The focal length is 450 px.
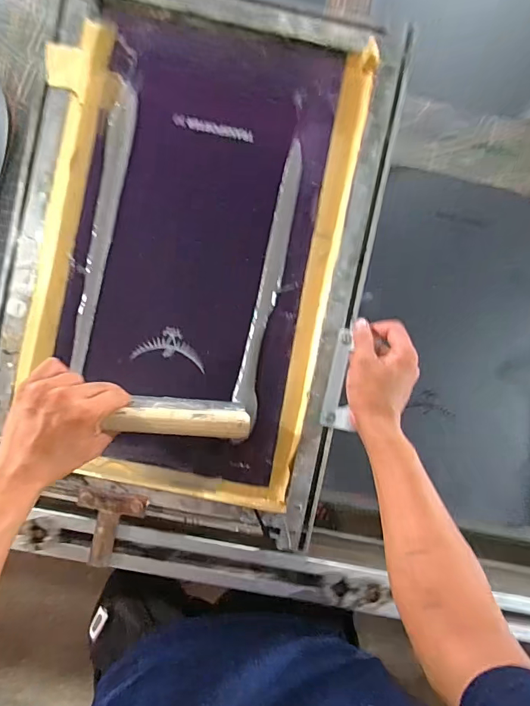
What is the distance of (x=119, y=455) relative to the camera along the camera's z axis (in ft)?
1.807

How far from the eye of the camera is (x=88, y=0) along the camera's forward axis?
1.921ft

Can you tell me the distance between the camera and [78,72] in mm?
579

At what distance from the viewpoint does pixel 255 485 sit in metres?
0.553

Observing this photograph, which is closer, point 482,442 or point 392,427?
point 392,427

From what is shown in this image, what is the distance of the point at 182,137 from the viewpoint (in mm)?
598

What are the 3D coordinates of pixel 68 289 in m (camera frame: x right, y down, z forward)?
(-0.247, -0.073, 0.558)

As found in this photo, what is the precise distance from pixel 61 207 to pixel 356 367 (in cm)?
40.1

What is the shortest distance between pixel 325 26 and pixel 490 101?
0.305 m

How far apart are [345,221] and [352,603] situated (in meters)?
0.461

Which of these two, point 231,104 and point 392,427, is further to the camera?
point 231,104

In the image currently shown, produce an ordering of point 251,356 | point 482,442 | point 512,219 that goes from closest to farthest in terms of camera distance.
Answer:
point 251,356 → point 482,442 → point 512,219

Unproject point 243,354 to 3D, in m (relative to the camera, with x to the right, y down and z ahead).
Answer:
(-0.029, 0.008, 0.571)

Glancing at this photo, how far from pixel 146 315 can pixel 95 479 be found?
8.42 inches

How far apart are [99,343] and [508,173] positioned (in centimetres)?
64.0

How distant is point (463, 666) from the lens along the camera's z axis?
335mm

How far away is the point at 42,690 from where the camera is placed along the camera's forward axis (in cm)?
115.2

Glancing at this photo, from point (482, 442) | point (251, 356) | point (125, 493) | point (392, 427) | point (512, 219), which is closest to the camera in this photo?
point (392, 427)

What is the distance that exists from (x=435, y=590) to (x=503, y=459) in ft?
1.014

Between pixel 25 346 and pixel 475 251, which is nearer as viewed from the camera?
pixel 25 346

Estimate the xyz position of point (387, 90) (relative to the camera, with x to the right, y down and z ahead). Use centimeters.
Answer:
(14.3, -30.4, 60.0)

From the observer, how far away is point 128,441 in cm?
55.3

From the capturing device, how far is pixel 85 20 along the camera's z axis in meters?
0.583
